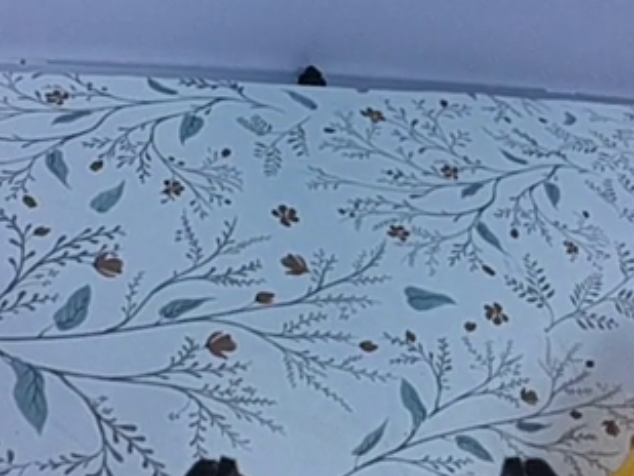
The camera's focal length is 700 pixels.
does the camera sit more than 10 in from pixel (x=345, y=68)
Yep

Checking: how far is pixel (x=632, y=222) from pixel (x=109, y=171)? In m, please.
Approx. 0.405 m

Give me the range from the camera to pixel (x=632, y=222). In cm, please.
Approx. 53.5 cm

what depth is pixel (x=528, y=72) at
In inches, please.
Approx. 26.0 in

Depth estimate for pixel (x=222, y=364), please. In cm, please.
Approx. 34.4 cm

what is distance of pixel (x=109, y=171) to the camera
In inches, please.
Approx. 16.2 in

